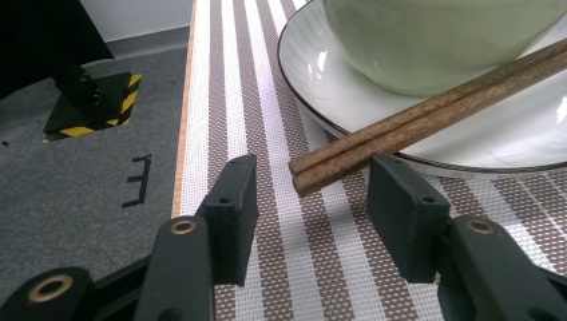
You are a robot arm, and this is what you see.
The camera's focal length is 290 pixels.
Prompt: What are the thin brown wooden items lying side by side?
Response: chopsticks

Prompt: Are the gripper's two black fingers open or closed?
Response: Open

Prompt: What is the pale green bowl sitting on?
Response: a white plate

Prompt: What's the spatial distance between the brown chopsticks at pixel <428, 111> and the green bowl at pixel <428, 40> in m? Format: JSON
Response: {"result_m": 0.033}

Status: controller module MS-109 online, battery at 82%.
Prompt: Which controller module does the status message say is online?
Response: The controller module online is MS-109.

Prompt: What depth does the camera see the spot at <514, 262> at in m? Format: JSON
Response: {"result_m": 0.055}

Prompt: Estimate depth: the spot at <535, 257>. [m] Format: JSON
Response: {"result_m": 0.114}

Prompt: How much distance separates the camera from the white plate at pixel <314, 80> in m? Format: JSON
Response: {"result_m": 0.178}

